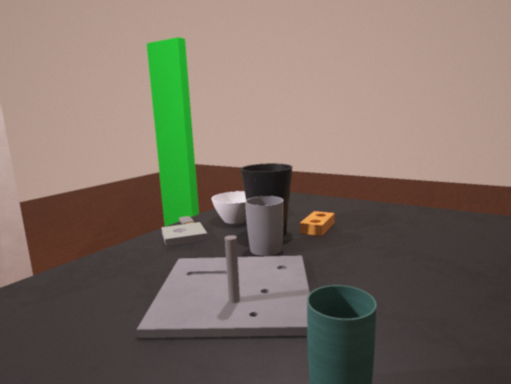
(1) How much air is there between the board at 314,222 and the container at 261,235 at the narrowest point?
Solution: 6 cm.
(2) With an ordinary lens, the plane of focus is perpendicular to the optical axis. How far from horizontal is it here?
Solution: 77 deg.
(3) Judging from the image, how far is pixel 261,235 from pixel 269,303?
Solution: 14 cm.
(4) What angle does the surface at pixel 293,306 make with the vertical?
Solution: 90 deg.
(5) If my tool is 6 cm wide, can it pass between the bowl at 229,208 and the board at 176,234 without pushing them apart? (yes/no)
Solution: No.
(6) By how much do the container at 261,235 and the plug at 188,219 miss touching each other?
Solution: 15 cm.
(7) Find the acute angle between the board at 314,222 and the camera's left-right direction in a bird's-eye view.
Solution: 63 deg.
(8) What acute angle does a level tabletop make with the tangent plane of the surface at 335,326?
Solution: 90 deg.
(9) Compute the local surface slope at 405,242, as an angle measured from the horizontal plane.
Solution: 0 deg.
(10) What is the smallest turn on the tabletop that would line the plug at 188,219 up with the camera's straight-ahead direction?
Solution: 24 deg.
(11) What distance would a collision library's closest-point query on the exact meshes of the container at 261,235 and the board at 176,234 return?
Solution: 8 cm.
